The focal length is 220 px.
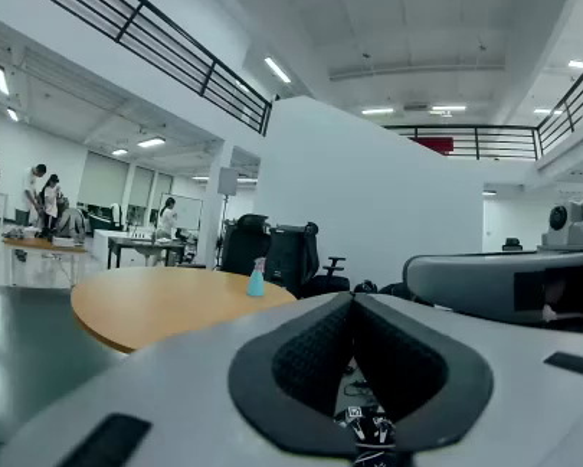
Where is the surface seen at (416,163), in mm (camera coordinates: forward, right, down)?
(2707, 1812, -991)

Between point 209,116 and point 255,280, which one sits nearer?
point 255,280

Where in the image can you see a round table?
[163,307]

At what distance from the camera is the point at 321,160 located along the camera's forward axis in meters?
3.484

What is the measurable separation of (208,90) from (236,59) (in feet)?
3.374

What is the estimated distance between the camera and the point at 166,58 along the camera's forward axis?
2463mm

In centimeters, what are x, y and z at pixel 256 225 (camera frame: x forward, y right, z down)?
(194.0, -29.9, -6.5)

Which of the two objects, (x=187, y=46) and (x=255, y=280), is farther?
(x=187, y=46)

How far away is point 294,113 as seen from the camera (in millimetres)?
3936

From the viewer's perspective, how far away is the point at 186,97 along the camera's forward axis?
2870 millimetres

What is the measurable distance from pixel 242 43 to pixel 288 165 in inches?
108.30

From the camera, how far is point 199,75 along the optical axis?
9.935 ft

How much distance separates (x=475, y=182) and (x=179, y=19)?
17.032ft

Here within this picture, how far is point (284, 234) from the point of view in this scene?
3059 millimetres

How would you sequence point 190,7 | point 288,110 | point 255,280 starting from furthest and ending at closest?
point 288,110, point 190,7, point 255,280

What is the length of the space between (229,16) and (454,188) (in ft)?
16.765

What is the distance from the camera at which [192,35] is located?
2624mm

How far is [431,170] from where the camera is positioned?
2605mm
